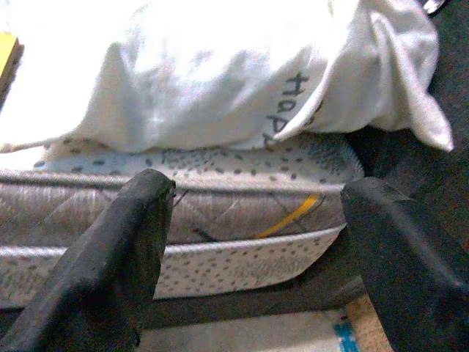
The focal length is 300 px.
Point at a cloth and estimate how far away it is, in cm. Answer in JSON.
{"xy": [134, 76], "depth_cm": 21.2}
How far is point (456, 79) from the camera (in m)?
0.25
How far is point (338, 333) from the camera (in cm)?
64.9
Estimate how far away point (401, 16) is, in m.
0.22
